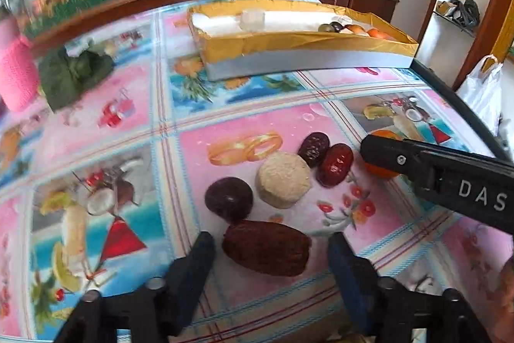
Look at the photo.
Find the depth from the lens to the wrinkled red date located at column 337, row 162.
about 0.143 m

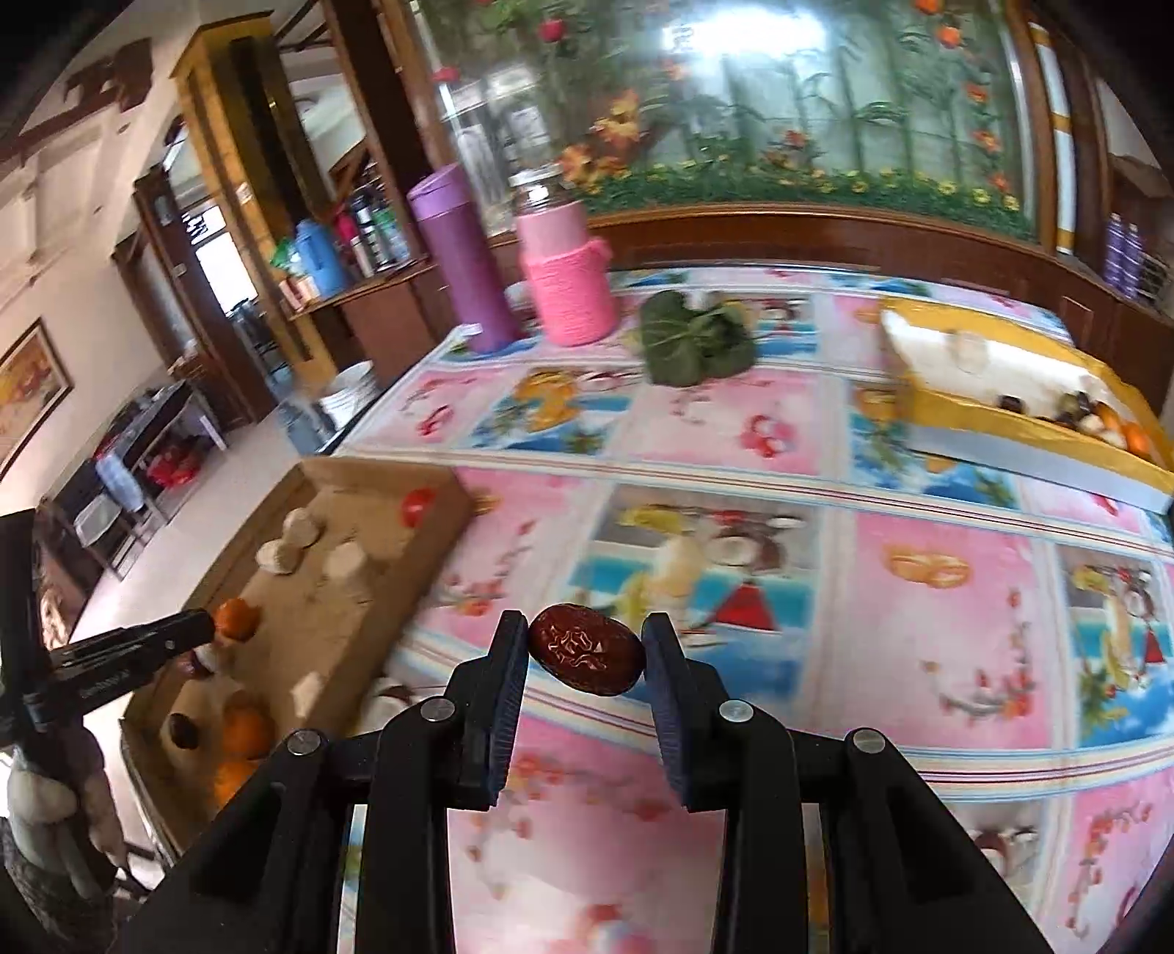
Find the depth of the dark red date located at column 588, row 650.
about 0.112 m

